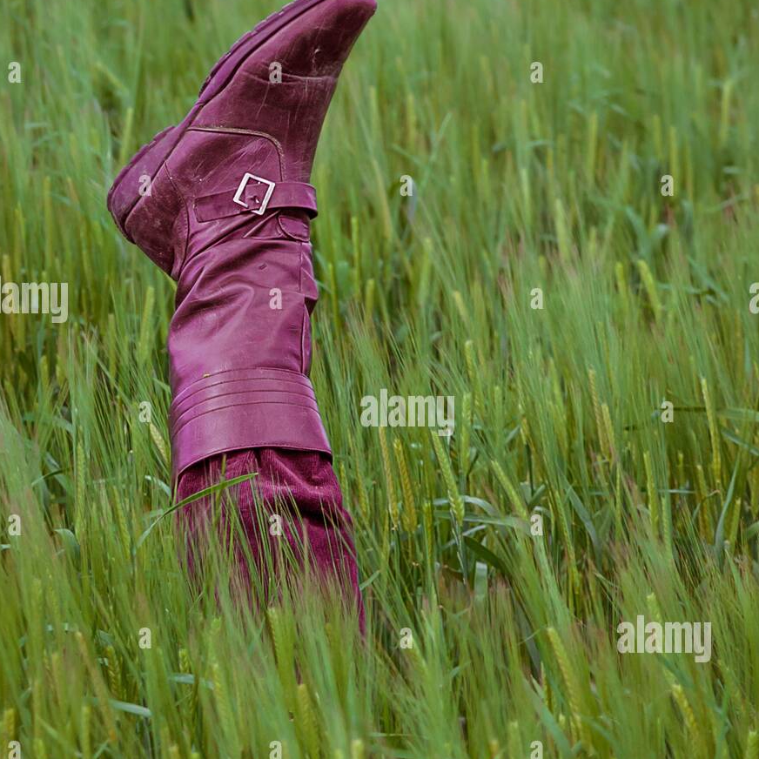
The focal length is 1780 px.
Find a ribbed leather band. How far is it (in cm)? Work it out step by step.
Location: (245, 415)
Endpoints: (171, 423), (317, 406)
Size in the image = √((317 - 171)² + (423 - 406)²) = 147 px
Real size ≈ 11.2 cm
Distance = focal length × real size / size in the image = 1780 × 11.2 / 147 = 135.6 cm
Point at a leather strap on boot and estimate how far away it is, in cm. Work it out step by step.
Location: (257, 198)
Endpoints: (193, 205), (314, 192)
Size in the image = √((314 - 193)² + (205 - 192)²) = 122 px
Real size ≈ 9.9 cm
Distance = focal length × real size / size in the image = 1780 × 9.9 / 122 = 144.4 cm
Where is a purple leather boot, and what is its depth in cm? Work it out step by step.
Location: (243, 232)
Endpoints: (199, 469), (272, 15)
Size in the image = √((272 - 199)² + (469 - 15)²) = 460 px
Real size ≈ 37.7 cm
Distance = focal length × real size / size in the image = 1780 × 37.7 / 460 = 145.9 cm
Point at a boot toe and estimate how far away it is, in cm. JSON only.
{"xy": [322, 34], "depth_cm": 146.9}
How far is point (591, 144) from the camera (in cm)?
192.7
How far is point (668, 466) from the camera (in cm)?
148.1
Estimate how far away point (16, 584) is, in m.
1.236
